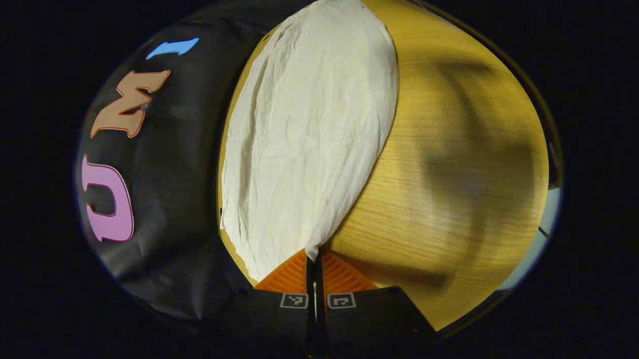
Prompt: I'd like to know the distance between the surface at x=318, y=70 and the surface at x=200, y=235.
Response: Around 26.3 inches

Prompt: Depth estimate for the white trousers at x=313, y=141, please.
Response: Around 5.5 inches

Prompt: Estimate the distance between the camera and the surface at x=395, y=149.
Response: Around 3.6 inches

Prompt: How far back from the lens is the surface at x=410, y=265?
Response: Around 3.1 inches

